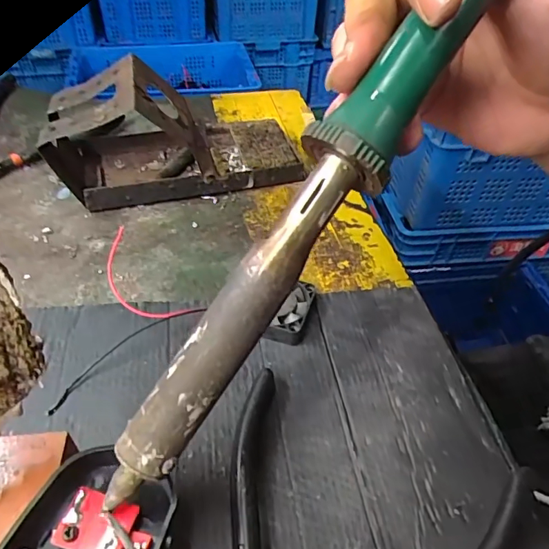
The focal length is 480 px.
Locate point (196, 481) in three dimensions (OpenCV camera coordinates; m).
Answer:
(-0.033, 0.088, 0.203)

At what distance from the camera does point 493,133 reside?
0.702 ft

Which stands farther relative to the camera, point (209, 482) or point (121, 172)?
point (121, 172)

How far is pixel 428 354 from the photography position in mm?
254

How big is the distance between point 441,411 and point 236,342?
0.128 metres

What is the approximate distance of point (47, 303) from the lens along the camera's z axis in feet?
0.910

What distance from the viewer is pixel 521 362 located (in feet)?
1.513

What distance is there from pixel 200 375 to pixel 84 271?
0.174 metres

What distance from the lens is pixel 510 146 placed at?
21.5 cm

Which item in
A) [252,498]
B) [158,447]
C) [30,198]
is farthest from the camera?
[30,198]

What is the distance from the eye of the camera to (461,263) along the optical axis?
3.578 ft

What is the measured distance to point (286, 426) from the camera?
0.225 m

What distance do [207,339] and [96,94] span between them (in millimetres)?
230

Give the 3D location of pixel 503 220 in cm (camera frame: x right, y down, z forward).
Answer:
(49.4, -11.7, 103.4)

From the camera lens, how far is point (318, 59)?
182.1cm

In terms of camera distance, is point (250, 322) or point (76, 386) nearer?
point (250, 322)

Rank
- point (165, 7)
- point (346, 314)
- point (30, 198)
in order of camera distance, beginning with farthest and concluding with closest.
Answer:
point (165, 7), point (30, 198), point (346, 314)

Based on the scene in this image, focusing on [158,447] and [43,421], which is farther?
[43,421]

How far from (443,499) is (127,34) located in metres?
1.786

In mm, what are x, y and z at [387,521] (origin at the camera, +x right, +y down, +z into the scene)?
(47, 101, 197)

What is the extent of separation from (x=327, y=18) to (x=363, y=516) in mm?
1883

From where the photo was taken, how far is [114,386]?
0.766 ft

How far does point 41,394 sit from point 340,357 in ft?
0.484
